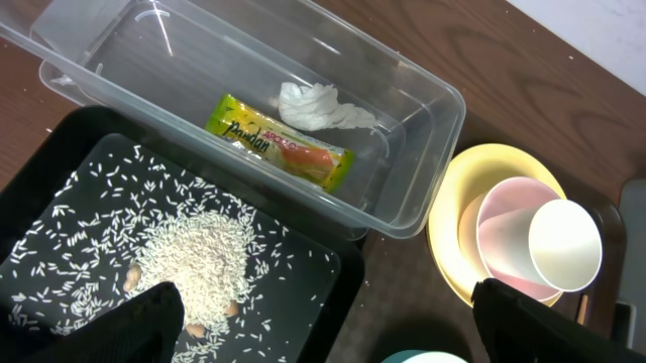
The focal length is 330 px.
Ranked by vertical place in the image, with rank 1 nearest the top edge, which of the white cup at (539, 240) or the yellow-green snack wrapper at (315, 160) has the higher-numbered rank?

The white cup.

If this photo were mirrored horizontally, which would appear on the right, the white cup at (539, 240) or the yellow-green snack wrapper at (315, 160)?

The yellow-green snack wrapper.

Seen from the reverse side of a transparent slide of this photo, which side of the white cup at (539, 240) is the yellow-green snack wrapper at (315, 160) on: right or left?

Right.

